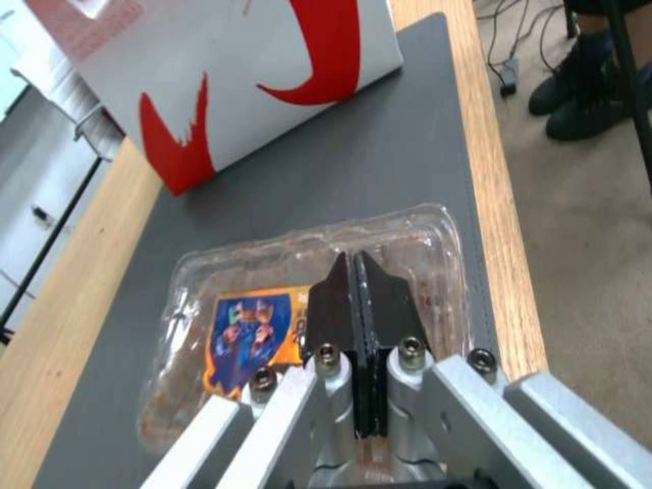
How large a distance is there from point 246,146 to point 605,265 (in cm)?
96.4

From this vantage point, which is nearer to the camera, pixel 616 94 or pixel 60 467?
pixel 60 467

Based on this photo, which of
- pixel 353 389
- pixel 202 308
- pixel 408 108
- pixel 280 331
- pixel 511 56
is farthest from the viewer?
pixel 511 56

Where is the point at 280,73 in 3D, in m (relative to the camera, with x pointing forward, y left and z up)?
(0.310, 0.043, 0.122)

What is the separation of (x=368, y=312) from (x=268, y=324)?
0.380ft

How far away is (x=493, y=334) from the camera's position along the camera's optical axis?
0.177 meters

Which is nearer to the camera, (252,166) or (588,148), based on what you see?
(252,166)

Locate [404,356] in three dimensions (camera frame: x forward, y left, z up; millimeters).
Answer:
(90, -21, -22)

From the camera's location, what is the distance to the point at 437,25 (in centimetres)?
32.9

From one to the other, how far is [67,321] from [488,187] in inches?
18.13

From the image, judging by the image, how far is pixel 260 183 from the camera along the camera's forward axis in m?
0.330

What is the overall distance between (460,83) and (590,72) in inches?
42.25

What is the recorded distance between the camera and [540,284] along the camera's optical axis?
912 mm

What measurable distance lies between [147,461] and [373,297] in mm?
212

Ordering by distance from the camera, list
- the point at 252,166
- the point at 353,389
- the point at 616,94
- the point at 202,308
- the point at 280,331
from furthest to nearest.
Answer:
the point at 616,94 → the point at 252,166 → the point at 202,308 → the point at 280,331 → the point at 353,389

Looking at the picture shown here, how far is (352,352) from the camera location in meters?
0.094

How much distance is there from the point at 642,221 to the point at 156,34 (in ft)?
3.745

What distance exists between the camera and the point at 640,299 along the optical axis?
78.7 centimetres

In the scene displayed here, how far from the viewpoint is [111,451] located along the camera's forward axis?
25.3 cm

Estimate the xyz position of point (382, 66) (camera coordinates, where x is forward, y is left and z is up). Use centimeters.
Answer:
(31.2, -5.4, 12.8)

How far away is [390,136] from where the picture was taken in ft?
0.921

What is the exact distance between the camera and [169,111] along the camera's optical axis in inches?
13.22

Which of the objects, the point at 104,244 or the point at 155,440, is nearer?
the point at 155,440
